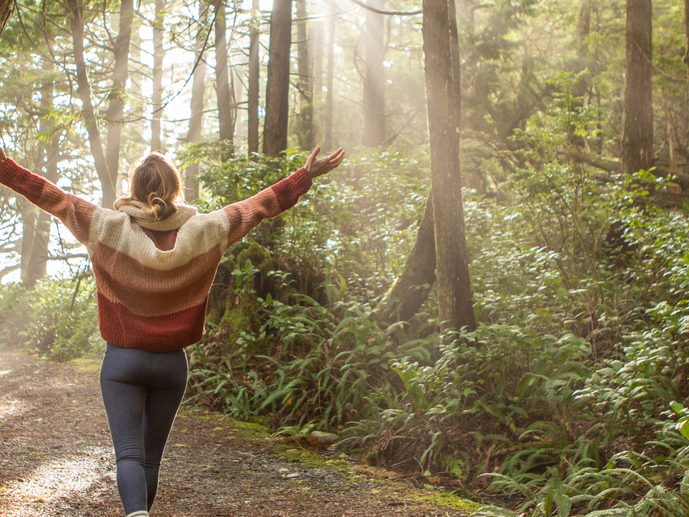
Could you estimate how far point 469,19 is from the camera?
1769cm

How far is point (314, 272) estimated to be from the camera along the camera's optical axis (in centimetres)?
866

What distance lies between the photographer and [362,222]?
9923mm

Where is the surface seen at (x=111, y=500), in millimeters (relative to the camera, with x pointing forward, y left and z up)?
(4887, 1568, -1608)

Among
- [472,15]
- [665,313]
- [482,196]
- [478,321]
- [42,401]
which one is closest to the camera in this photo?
[665,313]

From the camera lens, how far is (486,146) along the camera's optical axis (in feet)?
49.1

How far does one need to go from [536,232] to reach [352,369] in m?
2.46

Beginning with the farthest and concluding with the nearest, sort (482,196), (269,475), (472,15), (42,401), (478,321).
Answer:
(472,15)
(482,196)
(42,401)
(478,321)
(269,475)

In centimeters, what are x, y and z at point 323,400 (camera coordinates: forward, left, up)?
(736, 23, -140)

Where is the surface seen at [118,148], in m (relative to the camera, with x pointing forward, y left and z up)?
(16.94, 5.44, 2.65)

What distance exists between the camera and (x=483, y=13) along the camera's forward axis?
59.7 feet

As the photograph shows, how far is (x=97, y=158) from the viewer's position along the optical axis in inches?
538

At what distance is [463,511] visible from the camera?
470cm

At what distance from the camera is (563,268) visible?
6.97 metres

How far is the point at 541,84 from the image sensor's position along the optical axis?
591 inches

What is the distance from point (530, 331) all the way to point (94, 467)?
11.8 ft

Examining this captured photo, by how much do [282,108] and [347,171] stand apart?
212 centimetres

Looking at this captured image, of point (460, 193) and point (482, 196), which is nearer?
point (460, 193)

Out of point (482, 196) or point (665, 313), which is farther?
point (482, 196)

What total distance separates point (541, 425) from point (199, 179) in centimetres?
626

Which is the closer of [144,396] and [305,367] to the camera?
[144,396]

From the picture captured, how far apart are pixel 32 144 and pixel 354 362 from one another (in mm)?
16121

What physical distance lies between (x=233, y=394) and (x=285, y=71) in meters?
4.83
